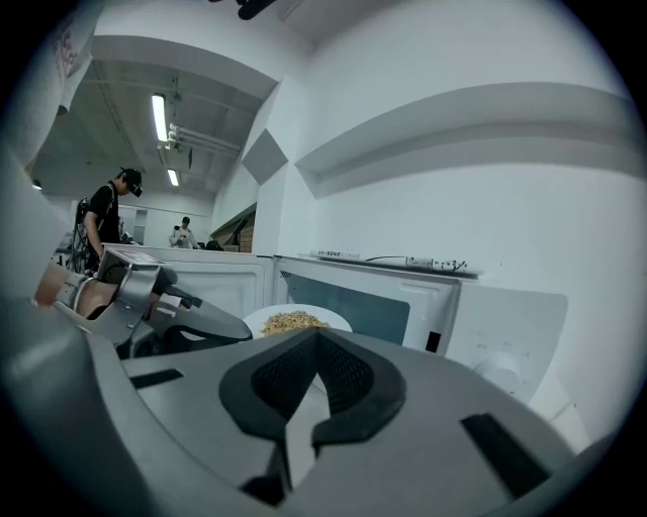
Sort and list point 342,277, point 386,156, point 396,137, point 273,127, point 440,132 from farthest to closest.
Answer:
1. point 273,127
2. point 386,156
3. point 396,137
4. point 440,132
5. point 342,277

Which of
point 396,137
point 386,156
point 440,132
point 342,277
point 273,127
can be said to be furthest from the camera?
point 273,127

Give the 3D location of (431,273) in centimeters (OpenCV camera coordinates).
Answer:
(11.6, 1.9, 14.6)

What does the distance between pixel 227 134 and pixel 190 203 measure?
3.353 metres

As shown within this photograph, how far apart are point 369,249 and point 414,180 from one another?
298mm

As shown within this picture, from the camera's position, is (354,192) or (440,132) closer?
(440,132)

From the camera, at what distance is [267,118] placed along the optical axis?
1.989 feet

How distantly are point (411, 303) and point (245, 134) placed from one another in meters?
3.350

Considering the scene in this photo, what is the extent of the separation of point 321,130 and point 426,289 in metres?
0.728

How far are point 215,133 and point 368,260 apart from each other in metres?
3.556

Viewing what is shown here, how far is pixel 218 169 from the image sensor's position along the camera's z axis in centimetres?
320.3

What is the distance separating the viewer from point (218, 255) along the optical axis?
260 mm

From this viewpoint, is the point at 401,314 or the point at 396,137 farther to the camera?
the point at 396,137

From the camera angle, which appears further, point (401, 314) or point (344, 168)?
point (344, 168)

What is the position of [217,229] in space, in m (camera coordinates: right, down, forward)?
(-2.380, -0.577, 3.010)

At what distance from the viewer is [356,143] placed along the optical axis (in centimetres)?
52.8

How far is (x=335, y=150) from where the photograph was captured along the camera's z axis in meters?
0.587

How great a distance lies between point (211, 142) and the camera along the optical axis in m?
1.967

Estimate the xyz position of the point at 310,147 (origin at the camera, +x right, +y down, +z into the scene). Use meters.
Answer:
(-0.060, -0.487, 0.609)

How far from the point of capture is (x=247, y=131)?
2.085m

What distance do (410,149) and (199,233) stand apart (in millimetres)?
5998

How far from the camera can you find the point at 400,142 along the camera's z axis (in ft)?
1.552

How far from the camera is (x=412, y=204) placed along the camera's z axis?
1.490 feet
